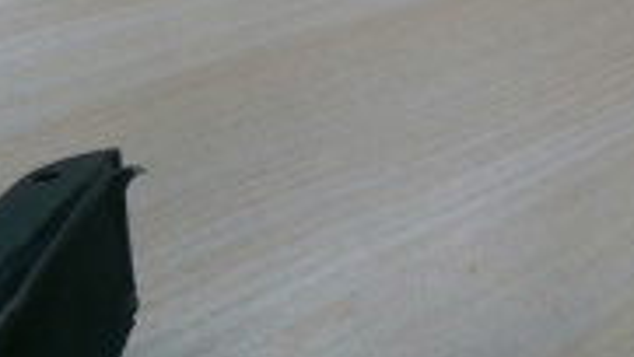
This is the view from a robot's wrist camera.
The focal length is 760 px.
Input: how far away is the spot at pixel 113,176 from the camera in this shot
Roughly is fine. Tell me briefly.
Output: It's roughly 3 in from the lens.
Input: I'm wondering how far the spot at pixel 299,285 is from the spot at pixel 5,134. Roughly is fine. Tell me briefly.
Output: The distance is about 2 in.
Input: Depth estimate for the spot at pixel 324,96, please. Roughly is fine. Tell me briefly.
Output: Depth: 6 in.
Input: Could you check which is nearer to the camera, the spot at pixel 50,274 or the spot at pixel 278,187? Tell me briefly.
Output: The spot at pixel 50,274, it seems.
